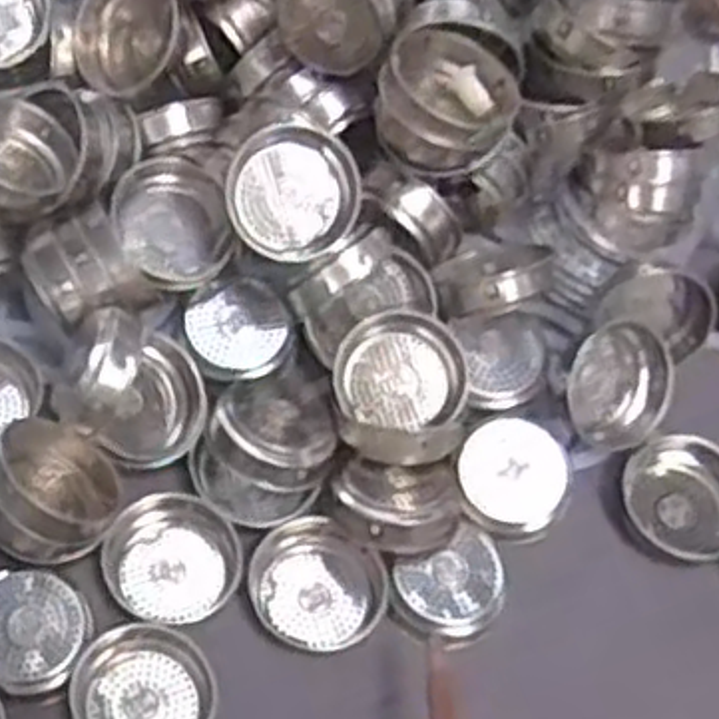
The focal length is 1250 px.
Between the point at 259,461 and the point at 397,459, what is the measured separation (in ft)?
0.16

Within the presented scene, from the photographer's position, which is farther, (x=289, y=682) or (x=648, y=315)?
(x=648, y=315)

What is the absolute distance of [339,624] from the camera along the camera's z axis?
0.41m

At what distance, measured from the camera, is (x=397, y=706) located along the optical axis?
1.323 feet

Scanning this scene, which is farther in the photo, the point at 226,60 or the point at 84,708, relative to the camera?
the point at 226,60

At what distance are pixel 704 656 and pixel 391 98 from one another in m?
0.21

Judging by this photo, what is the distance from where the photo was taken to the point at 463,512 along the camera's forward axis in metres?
0.42

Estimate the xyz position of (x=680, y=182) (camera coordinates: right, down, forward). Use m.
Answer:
(0.111, -0.061, 0.457)

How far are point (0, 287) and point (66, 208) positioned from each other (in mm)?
48

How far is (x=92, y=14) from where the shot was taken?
46.7 cm

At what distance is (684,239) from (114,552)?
23.6 centimetres

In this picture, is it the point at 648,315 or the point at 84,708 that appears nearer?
the point at 84,708

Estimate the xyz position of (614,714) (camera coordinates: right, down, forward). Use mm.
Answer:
(83, 116, 411)

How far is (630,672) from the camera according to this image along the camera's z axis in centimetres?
41.8

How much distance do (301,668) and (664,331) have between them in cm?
18.3

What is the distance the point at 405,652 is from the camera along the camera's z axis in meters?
0.41

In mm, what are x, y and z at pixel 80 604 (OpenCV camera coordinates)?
(-90, 79, 391)

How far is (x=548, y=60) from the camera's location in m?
0.45

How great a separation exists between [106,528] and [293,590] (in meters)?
0.07

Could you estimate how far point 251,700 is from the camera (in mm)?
392

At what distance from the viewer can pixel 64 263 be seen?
0.42 metres
